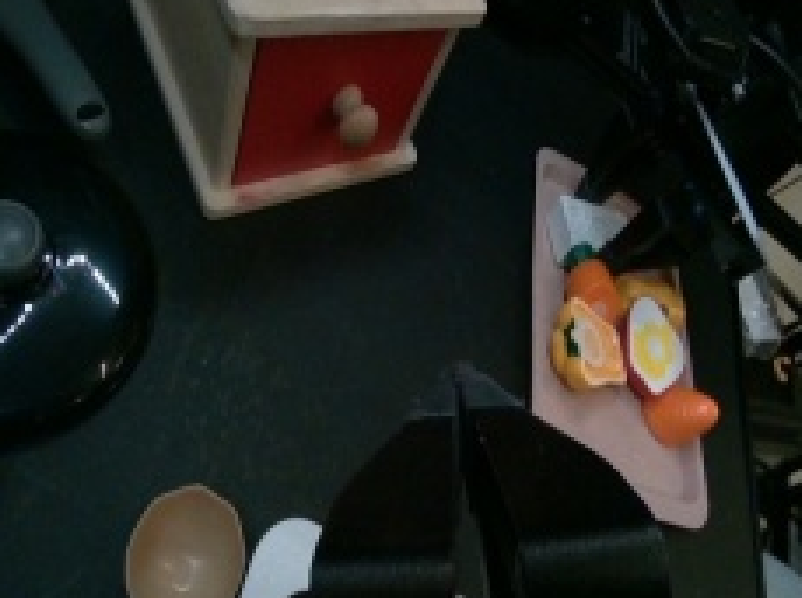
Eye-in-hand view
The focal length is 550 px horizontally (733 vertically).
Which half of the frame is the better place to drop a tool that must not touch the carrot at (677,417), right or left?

left

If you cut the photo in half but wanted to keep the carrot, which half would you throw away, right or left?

left

